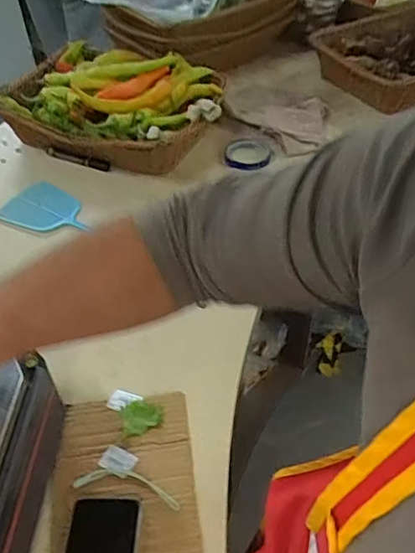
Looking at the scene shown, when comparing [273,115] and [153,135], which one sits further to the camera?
[273,115]

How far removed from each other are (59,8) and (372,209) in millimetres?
2211

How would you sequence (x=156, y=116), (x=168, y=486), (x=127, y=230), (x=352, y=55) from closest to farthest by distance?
(x=127, y=230)
(x=168, y=486)
(x=156, y=116)
(x=352, y=55)

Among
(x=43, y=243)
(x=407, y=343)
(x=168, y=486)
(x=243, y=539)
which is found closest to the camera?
(x=407, y=343)

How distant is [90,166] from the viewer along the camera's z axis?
42.74 inches

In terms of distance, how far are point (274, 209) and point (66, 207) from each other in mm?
726

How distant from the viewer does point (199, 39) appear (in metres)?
1.249

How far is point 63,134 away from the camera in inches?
40.80

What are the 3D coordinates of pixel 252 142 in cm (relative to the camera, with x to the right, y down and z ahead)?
(9.2, -27.0, 114.1)

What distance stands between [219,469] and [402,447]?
435 mm

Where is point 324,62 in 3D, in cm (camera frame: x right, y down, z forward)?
(24.5, -44.3, 118.1)

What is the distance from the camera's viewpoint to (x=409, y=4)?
62.54 inches

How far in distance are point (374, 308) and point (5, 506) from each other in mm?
433

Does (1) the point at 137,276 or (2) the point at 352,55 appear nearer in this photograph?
(1) the point at 137,276

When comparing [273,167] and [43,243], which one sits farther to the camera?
[273,167]

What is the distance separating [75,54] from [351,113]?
23.51 inches

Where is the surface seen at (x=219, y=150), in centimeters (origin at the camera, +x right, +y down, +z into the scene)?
(2.4, -24.9, 112.1)

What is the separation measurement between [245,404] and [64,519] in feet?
3.385

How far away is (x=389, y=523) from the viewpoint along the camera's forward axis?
228 millimetres

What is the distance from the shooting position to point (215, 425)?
67.4 cm

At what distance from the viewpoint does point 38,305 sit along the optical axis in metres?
0.383

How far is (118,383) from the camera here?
0.725 m

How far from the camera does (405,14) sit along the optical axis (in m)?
1.549
